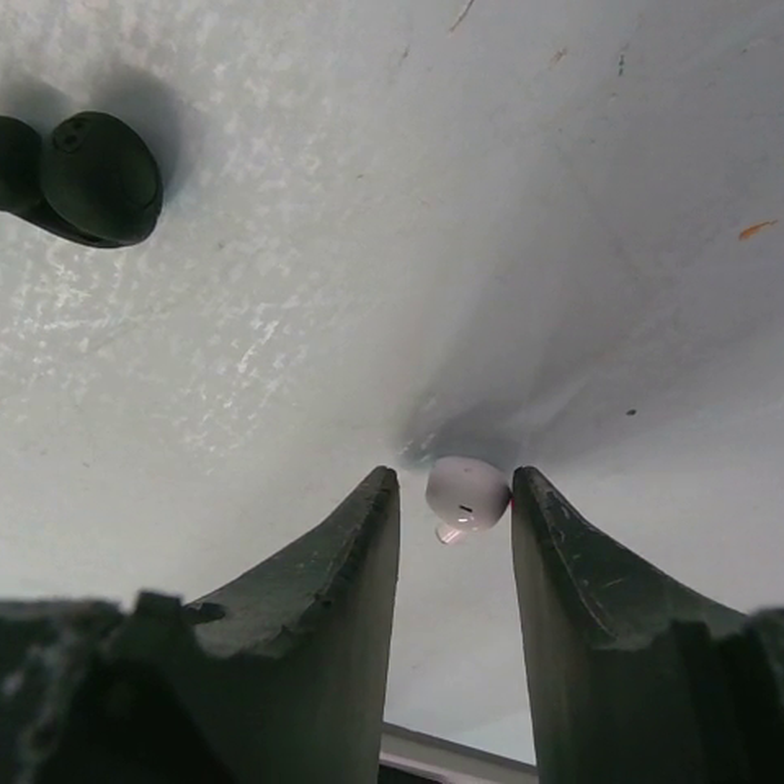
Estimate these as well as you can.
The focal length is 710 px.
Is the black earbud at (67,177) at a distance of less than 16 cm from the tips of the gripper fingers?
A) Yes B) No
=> A
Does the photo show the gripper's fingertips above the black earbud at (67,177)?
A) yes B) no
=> B
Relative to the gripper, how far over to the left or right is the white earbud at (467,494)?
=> 0.3 cm to the right
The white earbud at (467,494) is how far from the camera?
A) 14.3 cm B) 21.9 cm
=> A
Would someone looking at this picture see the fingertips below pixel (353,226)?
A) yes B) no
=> A
